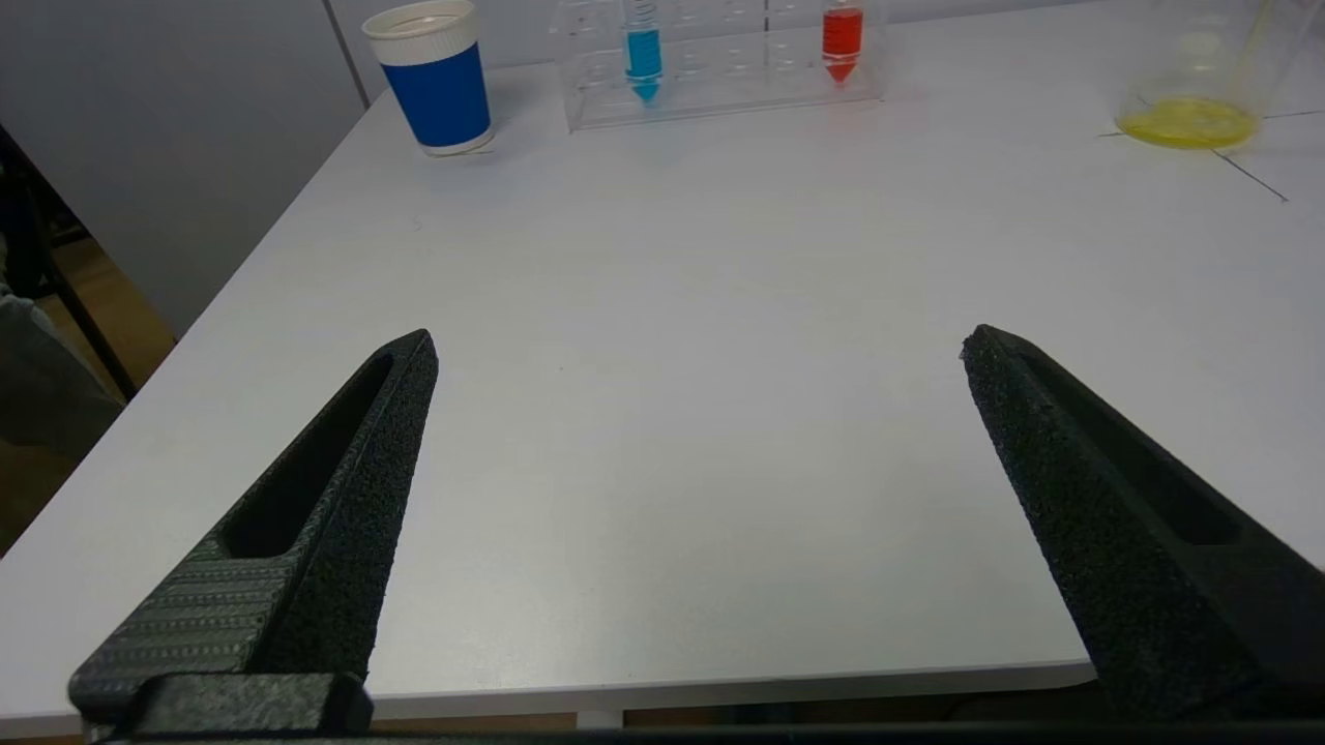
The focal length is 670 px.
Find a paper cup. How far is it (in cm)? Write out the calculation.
Location: (420, 34)
Edges: (390, 84), (481, 71)
Apparent size = √((481 − 390)² + (84 − 71)²) = 92 px
Actual size ≈ 6.4 cm
Depth = focal length × actual size / apparent size = 670 × 6.4 / 92 = 46.6 cm
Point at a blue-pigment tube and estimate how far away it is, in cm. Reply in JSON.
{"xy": [642, 45], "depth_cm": 49.0}
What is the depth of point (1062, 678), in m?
0.20
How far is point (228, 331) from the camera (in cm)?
36.8
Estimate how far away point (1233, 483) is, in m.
0.23
